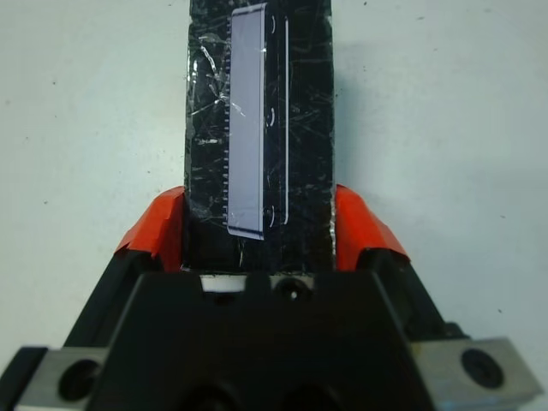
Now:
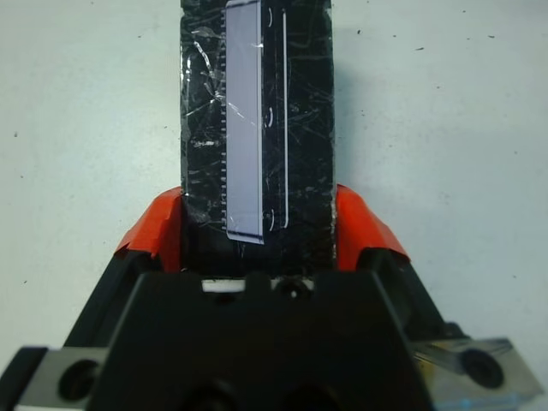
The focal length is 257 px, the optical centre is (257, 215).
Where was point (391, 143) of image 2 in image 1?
[395, 87]
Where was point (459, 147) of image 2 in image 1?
[459, 95]
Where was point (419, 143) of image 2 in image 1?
[420, 89]
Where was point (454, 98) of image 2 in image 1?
[456, 52]
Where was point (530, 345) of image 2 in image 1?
[523, 288]
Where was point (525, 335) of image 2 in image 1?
[518, 277]
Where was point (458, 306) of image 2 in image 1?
[447, 239]
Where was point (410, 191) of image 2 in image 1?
[409, 131]
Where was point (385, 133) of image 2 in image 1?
[390, 78]
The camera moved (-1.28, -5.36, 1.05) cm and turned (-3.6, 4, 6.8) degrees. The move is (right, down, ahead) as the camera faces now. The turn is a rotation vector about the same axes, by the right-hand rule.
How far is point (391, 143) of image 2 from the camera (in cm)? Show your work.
Match in image 1: (395, 87)
Lens distortion: small
Without the rotation = (395, 87) rotated by (3.6, -4, -6.8) degrees = (360, 56)
Shift in y = 56 - 143 = -87 px
Pixels from centre = 56 - 215 = -159 px
Depth = (focal length * move down - pixels from centre * move ahead) / shift = (257 * (-5.36) - (-159) * 1.05) / (-87) = (-1377.52 - (-166.95)) / (-87) = -1210.57 / (-87) = 13.9 cm
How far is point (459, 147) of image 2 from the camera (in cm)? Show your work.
Match in image 1: (459, 95)
Lens distortion: small
Without the rotation = (459, 95) rotated by (3.6, -4, -6.8) degrees = (422, 59)
Shift in y = 59 - 147 = -88 px
Pixels from centre = 59 - 215 = -156 px
Depth = (focal length * move down - pixels from centre * move ahead) / shift = (257 * (-5.36) - (-156) * 1.05) / (-88) = (-1377.52 - (-163.8)) / (-88) = -1213.72 / (-88) = 13.8 cm
